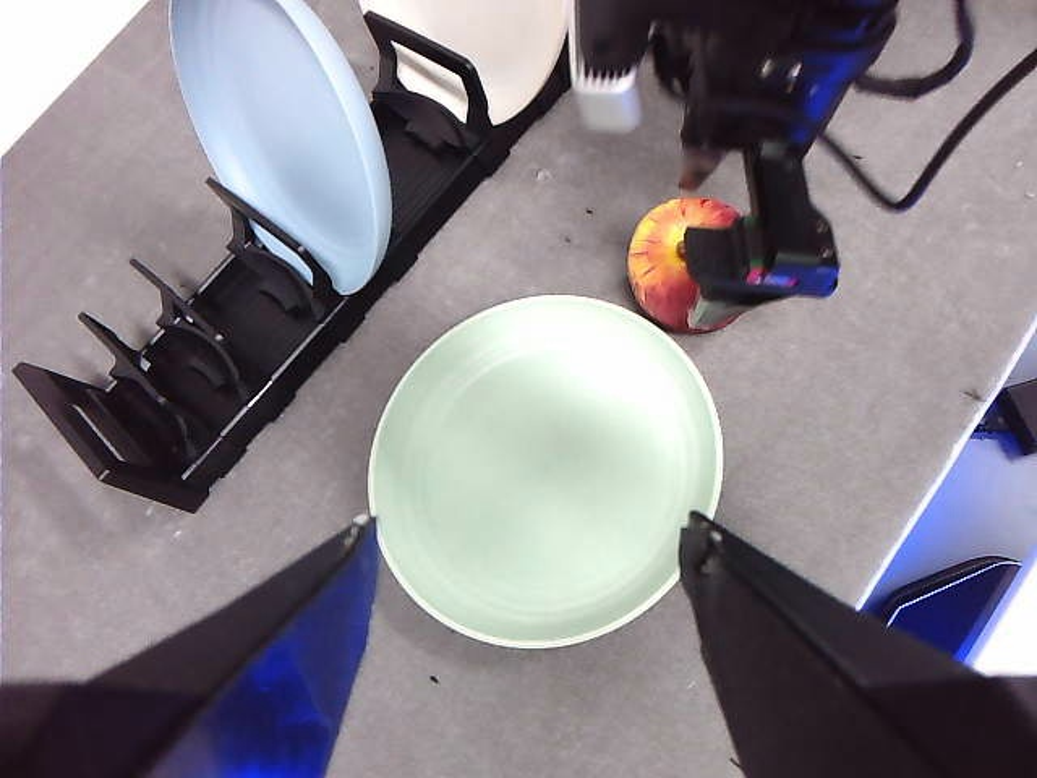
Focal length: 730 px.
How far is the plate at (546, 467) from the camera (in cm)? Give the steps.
Physical span ≈ 20.2 cm
Opposite edges: (458, 631), (628, 312)
Span in the image = √((628 - 458)² + (631 - 312)²) = 361 px
Depth = focal length × physical span / span in the image = 730 × 20.2 / 361 = 40.8 cm
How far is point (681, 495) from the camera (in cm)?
40.1
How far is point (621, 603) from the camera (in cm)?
38.0
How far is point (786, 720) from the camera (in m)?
0.093
